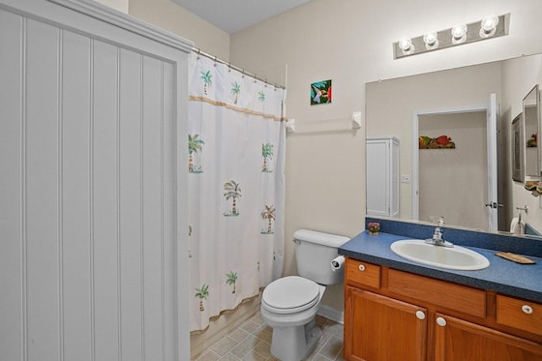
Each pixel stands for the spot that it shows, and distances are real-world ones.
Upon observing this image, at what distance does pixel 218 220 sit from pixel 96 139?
1.33 meters

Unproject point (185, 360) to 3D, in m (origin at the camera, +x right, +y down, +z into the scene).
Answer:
(-0.31, 0.65, 0.95)

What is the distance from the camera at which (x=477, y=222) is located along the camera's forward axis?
1.75 m

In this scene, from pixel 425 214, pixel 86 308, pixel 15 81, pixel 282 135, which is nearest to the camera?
pixel 15 81

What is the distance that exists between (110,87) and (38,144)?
0.24 meters

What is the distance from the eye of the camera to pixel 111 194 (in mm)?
754

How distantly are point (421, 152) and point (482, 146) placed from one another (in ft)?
1.14

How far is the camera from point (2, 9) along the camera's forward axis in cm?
57

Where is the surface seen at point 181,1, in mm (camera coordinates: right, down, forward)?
(-793, -1587, 2342)

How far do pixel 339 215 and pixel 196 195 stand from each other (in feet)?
3.95

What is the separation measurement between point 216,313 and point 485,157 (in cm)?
216

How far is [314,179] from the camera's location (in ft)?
7.92

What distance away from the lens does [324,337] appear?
83.0 inches

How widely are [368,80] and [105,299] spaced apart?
2.16 metres

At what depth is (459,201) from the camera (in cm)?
181

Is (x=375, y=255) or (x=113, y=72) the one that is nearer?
(x=113, y=72)

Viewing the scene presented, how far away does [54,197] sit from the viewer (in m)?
0.65

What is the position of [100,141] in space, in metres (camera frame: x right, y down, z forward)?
(-0.47, -0.11, 0.73)

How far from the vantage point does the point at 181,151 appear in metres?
0.92

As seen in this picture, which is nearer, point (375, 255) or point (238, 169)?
point (375, 255)

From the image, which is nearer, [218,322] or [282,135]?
[218,322]

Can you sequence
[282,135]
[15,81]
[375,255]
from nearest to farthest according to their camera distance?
[15,81], [375,255], [282,135]

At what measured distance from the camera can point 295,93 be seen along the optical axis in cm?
250
